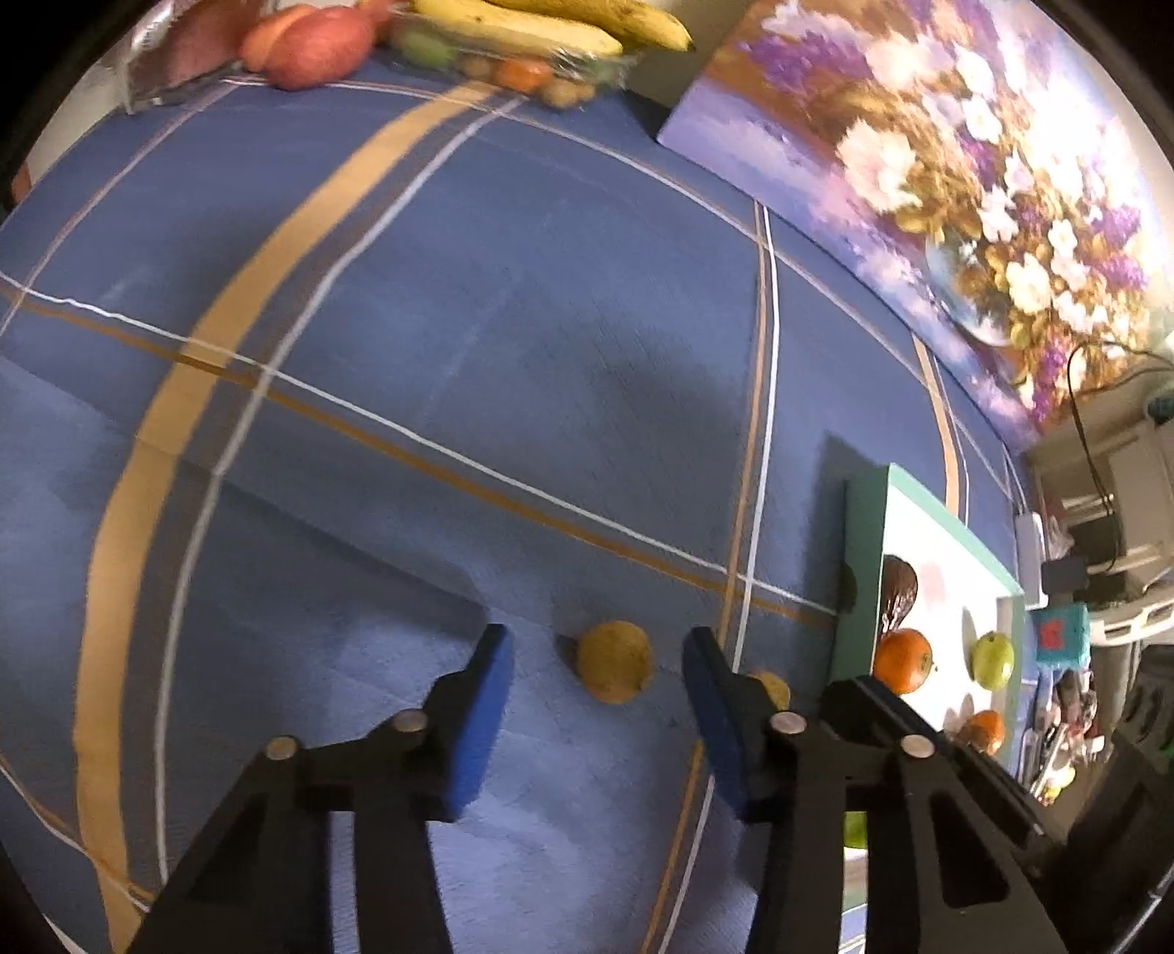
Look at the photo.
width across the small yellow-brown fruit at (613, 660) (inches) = 1
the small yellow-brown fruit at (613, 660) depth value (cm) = 13
